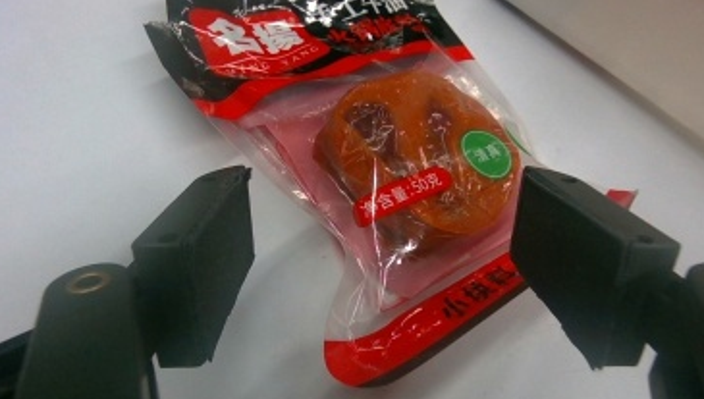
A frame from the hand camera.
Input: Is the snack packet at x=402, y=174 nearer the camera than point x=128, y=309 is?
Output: No
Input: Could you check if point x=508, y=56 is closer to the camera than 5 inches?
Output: No
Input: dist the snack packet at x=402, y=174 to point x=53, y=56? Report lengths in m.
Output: 0.120 meters
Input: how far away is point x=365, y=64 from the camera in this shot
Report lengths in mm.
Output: 145 millimeters
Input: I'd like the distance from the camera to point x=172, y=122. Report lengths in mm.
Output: 134 millimeters
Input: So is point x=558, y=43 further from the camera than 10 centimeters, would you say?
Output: Yes
